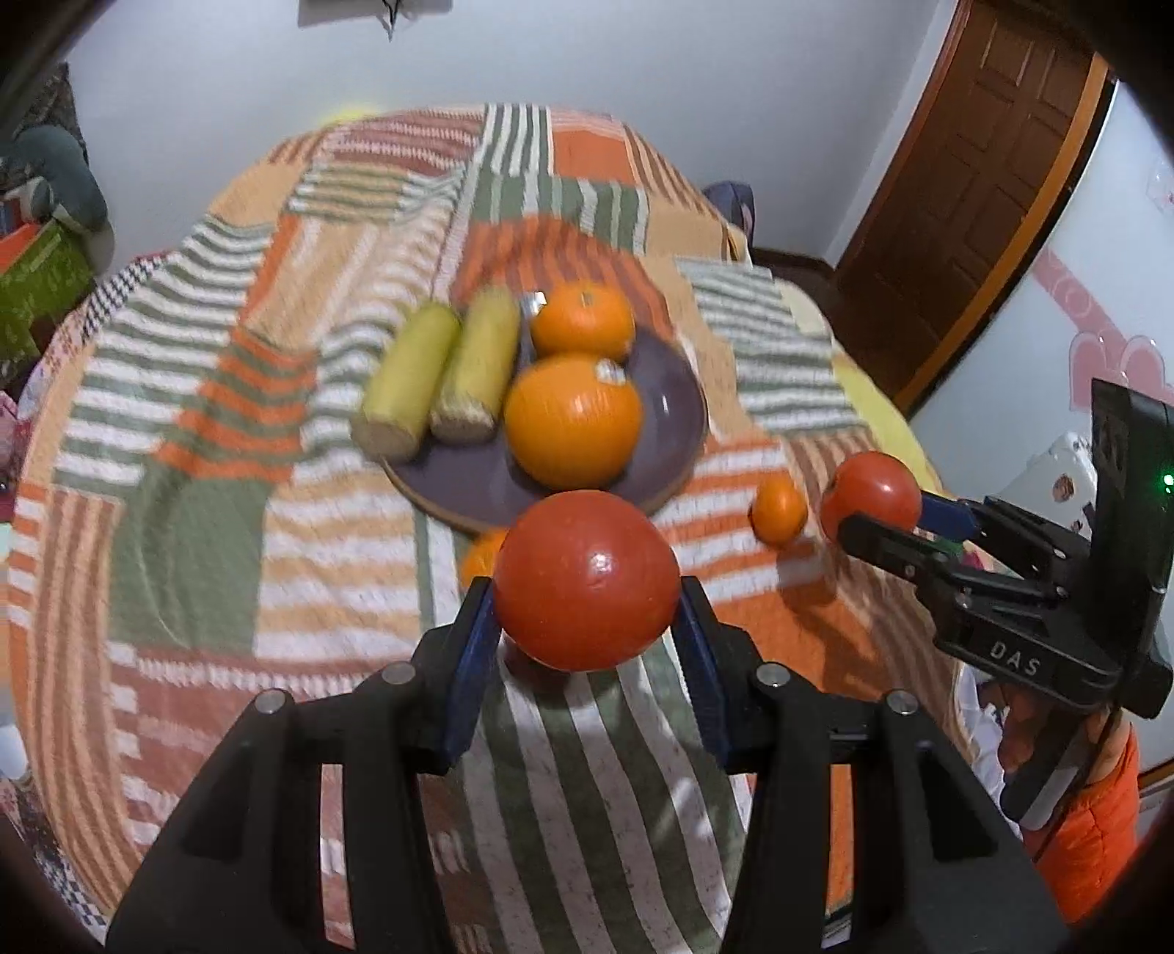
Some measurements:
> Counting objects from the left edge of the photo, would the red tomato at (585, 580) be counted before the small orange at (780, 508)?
yes
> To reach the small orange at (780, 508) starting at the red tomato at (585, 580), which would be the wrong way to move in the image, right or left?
left
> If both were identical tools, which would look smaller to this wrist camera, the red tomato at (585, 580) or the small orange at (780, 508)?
the small orange
